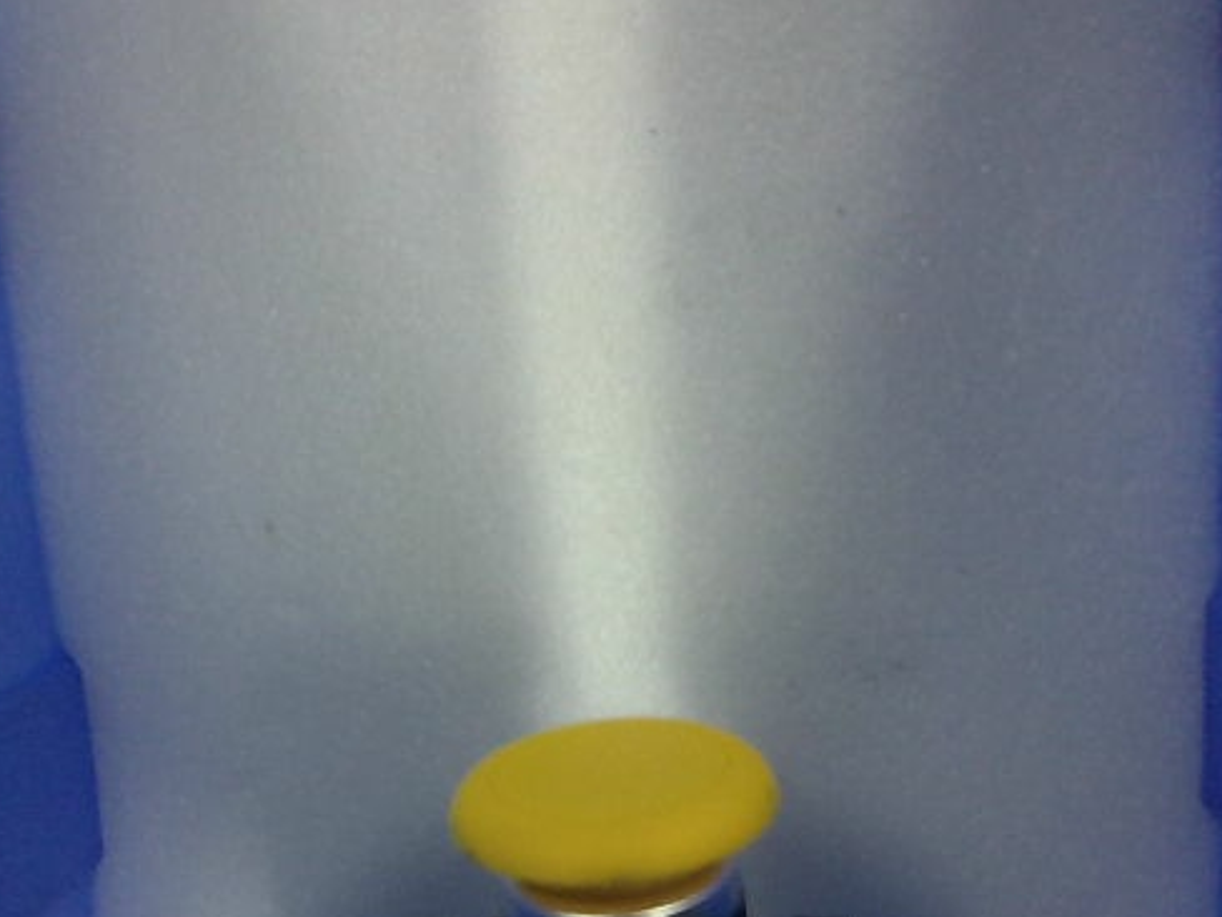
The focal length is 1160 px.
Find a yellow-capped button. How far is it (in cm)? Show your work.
Pixel: (614, 813)
Opposite edges: (459, 838), (775, 785)
Size in pixels = sqrt((775 - 459)^2 + (838 - 785)^2) = 320 px
Actual size ≈ 4.1 cm
Depth = focal length * actual size / size in pixels = 1160 * 4.1 / 320 = 14.9 cm
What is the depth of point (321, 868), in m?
0.181
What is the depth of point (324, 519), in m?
0.173
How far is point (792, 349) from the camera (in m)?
0.168
